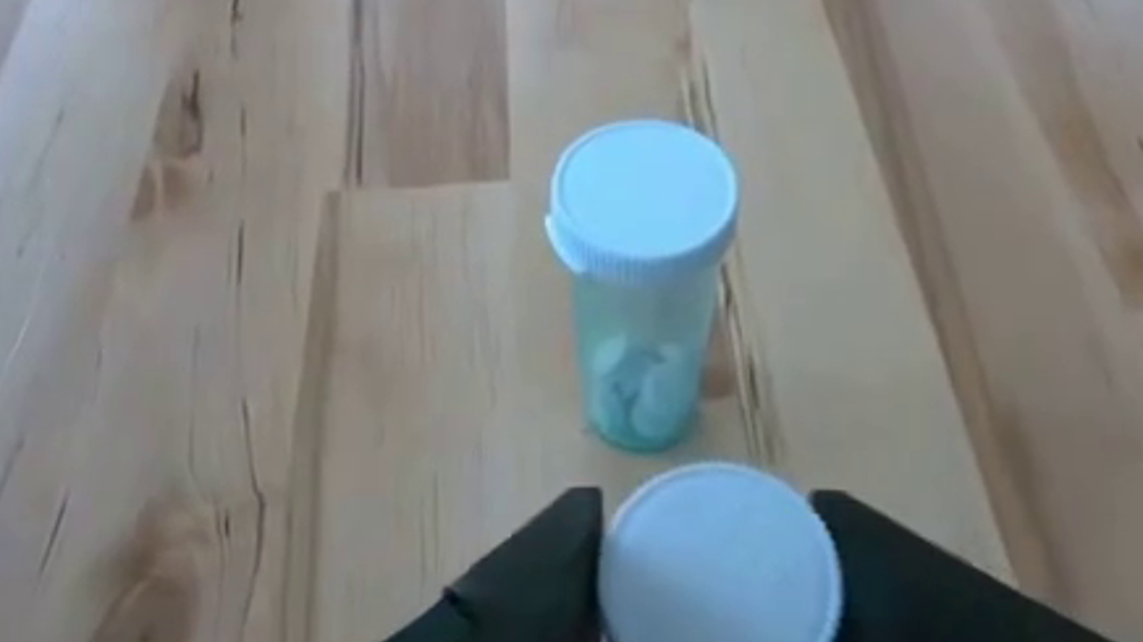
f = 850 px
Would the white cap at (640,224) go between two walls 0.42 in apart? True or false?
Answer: false
